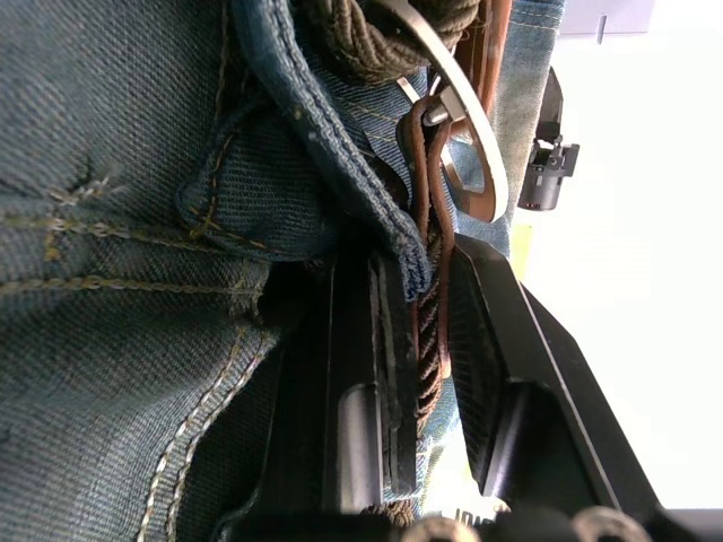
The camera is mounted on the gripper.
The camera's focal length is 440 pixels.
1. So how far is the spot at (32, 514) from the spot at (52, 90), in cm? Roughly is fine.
6 cm
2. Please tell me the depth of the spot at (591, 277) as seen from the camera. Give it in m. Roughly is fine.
0.64 m
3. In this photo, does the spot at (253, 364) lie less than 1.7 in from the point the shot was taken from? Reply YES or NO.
NO
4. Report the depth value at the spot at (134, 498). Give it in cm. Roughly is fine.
7 cm
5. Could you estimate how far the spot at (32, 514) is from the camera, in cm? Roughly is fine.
6 cm
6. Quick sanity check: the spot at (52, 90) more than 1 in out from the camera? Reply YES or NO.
YES
